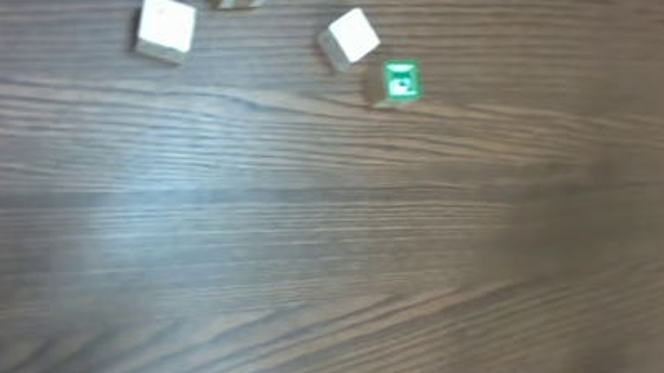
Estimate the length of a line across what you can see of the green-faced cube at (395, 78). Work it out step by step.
Physical size: about 3.4 cm
Edges: (393, 59), (398, 104)
Size in pixels = sqrt((398 - 393)^2 + (104 - 59)^2) = 45 px
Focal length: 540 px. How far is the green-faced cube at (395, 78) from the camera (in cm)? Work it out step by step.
Distance = focal length * physical size / size in pixels = 540 * 3.4 / 45 = 40.8 cm
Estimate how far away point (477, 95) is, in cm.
49.0
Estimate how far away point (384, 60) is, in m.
0.443
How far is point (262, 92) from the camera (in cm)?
39.7
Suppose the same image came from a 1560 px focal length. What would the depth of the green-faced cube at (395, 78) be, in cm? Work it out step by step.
Distance = focal length * physical size / size in pixels = 1560 * 3.4 / 45 = 117.9 cm
